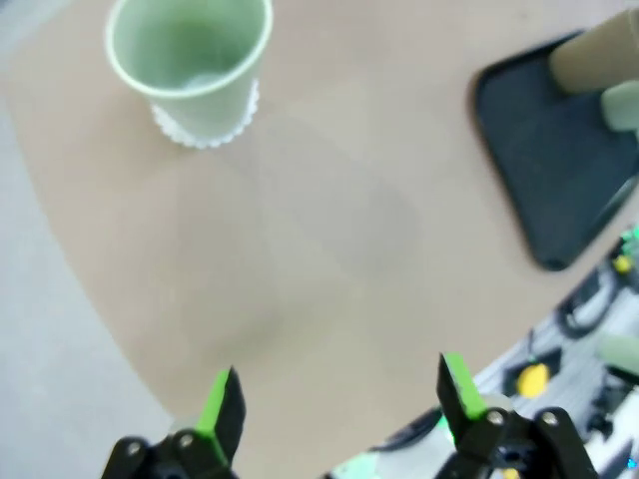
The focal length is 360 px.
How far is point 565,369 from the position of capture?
0.608 meters

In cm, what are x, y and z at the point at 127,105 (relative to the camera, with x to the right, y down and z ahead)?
(-17.9, -13.1, 29.0)

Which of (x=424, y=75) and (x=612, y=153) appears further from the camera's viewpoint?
(x=612, y=153)

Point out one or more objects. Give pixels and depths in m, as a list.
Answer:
- black tray (559, 161): 0.386 m
- green cup (191, 65): 0.268 m

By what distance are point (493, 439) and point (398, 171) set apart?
0.968 ft

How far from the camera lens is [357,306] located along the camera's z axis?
35.1cm

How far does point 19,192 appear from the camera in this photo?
12.46 inches

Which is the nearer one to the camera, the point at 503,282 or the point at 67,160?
the point at 67,160

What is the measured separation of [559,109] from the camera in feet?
1.249

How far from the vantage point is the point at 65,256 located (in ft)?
0.954

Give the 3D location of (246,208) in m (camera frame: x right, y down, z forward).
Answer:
(-0.066, -0.033, 0.321)

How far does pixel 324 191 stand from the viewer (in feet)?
1.095

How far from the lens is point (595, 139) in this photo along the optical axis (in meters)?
0.398

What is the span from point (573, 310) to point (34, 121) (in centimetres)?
87.3

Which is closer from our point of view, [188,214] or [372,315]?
[188,214]

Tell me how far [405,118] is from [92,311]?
0.362 metres

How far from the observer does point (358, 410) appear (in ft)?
1.184

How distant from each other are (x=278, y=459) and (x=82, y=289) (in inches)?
10.56
